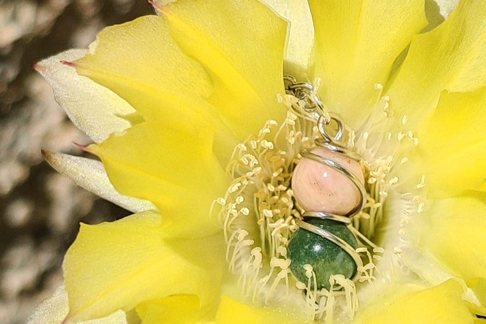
(1) Can u tell how long the wire-wrapped pendant at (x=325, y=199) is
a) 1.4 cm
b) 5.8 cm
c) 0.7 cm
d) 2.9 cm
Solution: d
(2) How much does the silver wire wrap at (x=332, y=144) measure along its longest side?
a) 0.4 cm
b) 1.5 cm
c) 0.8 cm
d) 2.7 cm
Solution: d
(3) the wire-wrapped pendant at (x=325, y=199) how wide
Use cm.
Solution: 1.0 cm
